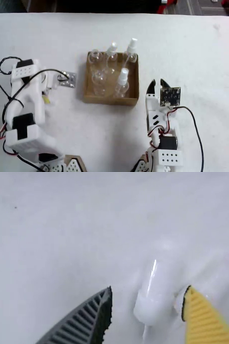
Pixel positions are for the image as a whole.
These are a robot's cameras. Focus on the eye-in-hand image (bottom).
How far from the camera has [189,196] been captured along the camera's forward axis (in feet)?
0.42

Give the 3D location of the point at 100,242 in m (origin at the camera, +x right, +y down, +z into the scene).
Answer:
(-0.009, -0.010, 0.154)

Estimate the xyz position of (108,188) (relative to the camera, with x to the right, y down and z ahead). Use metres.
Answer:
(-0.003, -0.042, 0.137)

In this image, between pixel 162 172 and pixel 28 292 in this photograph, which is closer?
pixel 162 172

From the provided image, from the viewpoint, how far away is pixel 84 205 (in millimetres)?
145

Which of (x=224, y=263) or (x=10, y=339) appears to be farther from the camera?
(x=10, y=339)

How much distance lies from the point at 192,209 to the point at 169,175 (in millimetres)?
24

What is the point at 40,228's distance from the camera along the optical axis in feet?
0.52

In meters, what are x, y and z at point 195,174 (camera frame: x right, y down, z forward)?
(0.045, -0.046, 0.124)

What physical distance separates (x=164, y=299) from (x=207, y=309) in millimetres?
52

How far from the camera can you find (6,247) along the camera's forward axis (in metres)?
0.17

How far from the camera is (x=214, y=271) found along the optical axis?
0.14 meters

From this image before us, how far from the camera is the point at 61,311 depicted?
0.19 metres

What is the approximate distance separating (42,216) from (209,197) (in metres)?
0.10

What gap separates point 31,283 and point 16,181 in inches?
2.96

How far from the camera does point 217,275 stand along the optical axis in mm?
144

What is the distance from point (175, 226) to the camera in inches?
5.43

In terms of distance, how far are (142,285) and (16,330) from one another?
0.404 ft

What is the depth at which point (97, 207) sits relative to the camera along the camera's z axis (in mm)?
144

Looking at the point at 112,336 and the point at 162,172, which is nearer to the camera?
the point at 162,172

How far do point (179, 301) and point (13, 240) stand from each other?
124 mm
